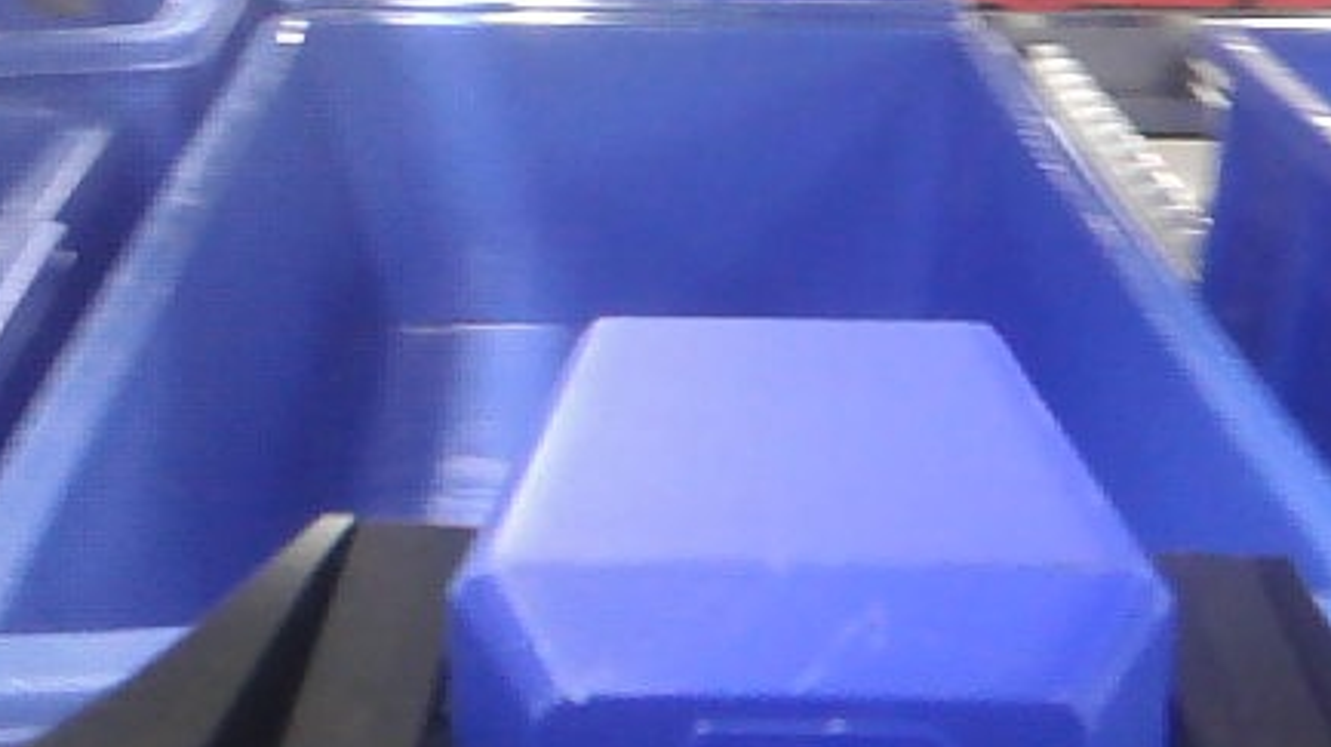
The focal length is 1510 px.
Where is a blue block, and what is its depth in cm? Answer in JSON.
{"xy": [813, 625], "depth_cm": 8.5}
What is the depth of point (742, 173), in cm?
77.6
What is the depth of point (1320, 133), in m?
0.65
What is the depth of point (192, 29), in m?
0.63
